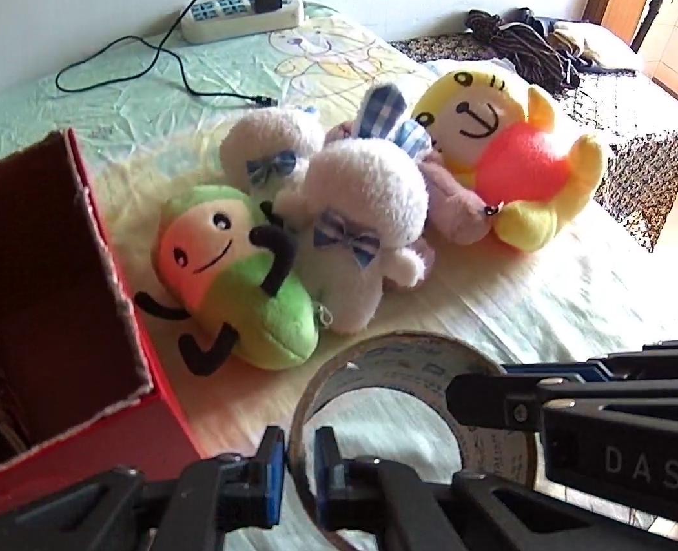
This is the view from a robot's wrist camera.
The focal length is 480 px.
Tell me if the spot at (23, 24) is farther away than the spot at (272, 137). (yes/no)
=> yes
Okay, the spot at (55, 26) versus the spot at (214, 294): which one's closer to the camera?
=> spot at (214, 294)
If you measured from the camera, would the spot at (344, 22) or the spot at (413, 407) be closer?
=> spot at (413, 407)
